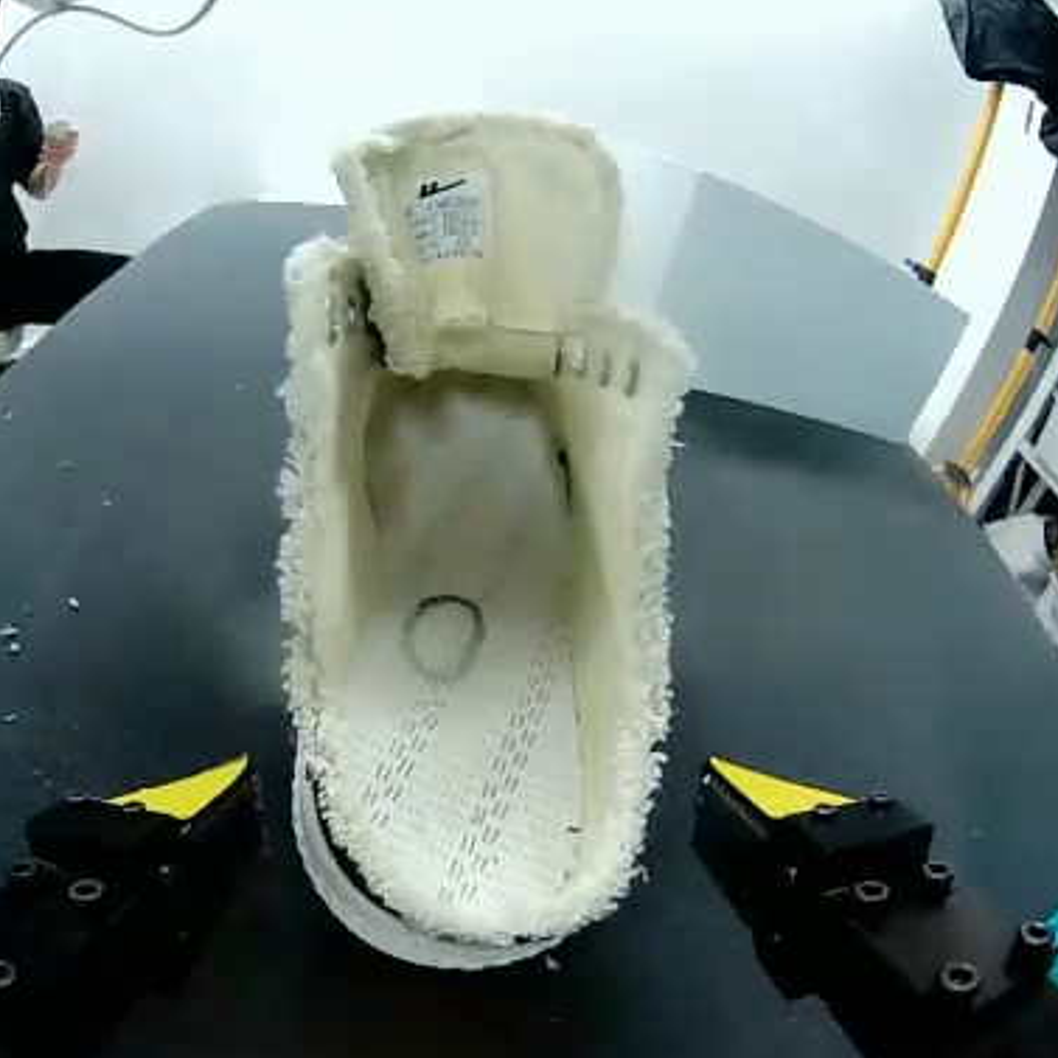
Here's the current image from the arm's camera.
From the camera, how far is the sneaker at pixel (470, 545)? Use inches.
Around 7.7in.
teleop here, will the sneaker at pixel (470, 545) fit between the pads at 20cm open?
yes
